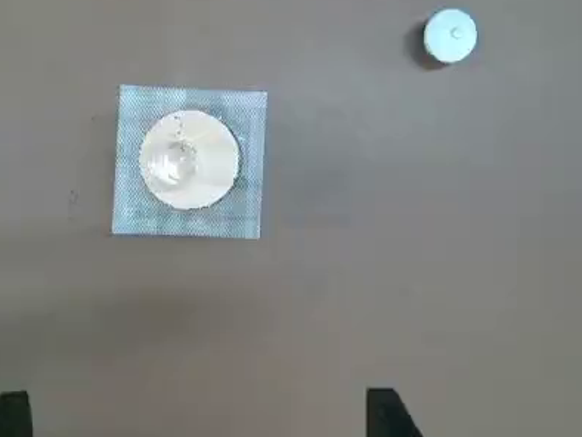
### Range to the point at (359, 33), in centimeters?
Roughly 59.3 centimeters.

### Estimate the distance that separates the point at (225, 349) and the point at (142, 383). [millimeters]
98 millimeters or so.

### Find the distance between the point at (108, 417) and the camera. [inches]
Roughly 24.4 inches.

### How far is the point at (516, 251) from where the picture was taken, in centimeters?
Approximately 62.8 centimeters.

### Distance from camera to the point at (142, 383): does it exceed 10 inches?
yes

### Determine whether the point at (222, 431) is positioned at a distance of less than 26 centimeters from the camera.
no

